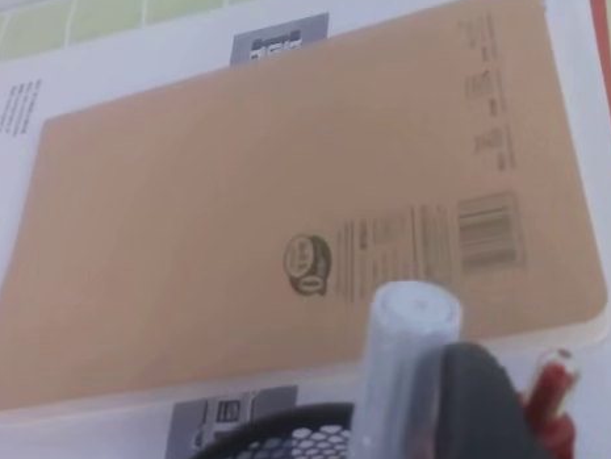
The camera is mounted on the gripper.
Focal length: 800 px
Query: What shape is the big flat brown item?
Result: Rectangular with rounded corners
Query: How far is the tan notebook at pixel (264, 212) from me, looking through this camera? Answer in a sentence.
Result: From the lens, the tan notebook at pixel (264, 212) is about 0.28 m away.
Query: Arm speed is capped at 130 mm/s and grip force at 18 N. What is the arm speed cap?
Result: 130 mm/s
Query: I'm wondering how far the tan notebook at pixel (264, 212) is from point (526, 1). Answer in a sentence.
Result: Point (526, 1) and the tan notebook at pixel (264, 212) sit about 0.13 m from each other.
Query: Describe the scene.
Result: A large flat brown item with dark printing and a barcode lies on a mostly white surface with grey and green printed patterns. In front of it, at the bottom of the photo, are a blurry whitish cylinder, a dark object and something red. Part of a black mesh item also shows along the bottom edge.
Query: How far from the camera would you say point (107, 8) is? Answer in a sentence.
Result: From the viewpoint of this photo, point (107, 8) is 0.44 m away.
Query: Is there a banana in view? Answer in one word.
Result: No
